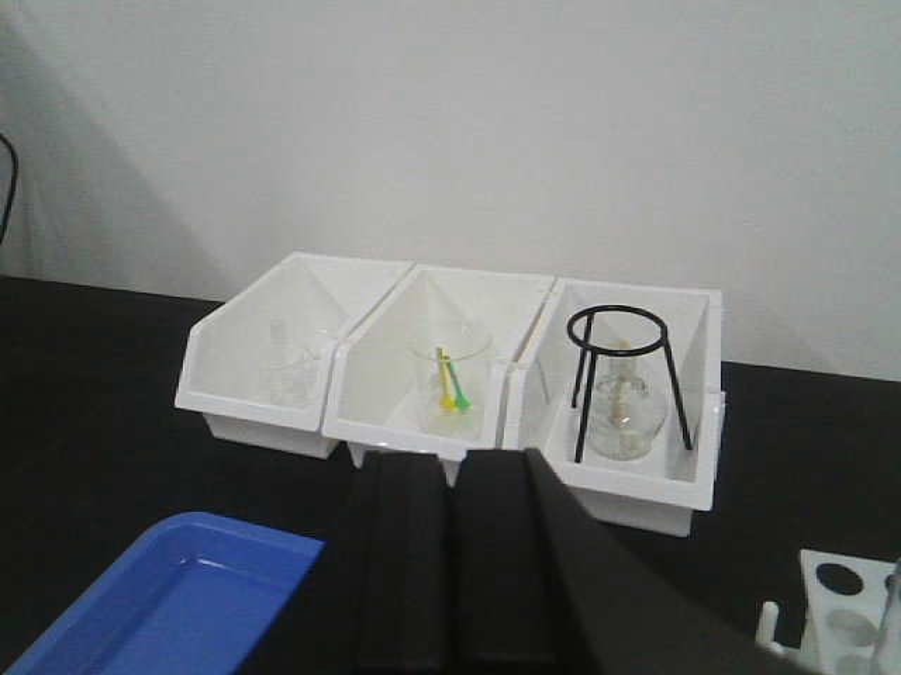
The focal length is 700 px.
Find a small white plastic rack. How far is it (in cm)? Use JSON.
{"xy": [342, 359], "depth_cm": 60.5}
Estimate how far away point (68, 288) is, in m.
1.054
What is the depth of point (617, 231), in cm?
72.2
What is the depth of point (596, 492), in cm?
53.6
